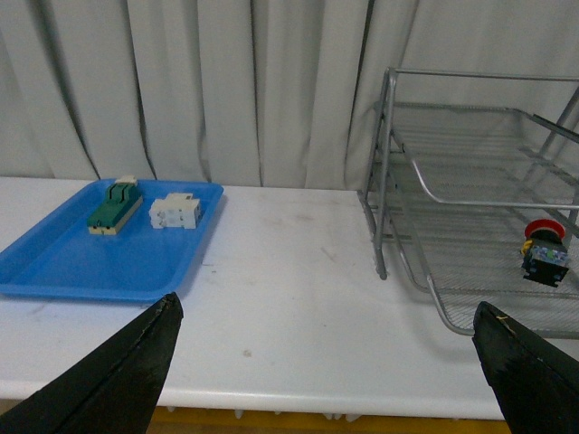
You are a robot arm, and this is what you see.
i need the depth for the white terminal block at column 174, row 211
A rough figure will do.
Roughly 603 millimetres.
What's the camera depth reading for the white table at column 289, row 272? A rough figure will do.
Roughly 522 millimetres.
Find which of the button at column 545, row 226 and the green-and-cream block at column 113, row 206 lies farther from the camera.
The green-and-cream block.
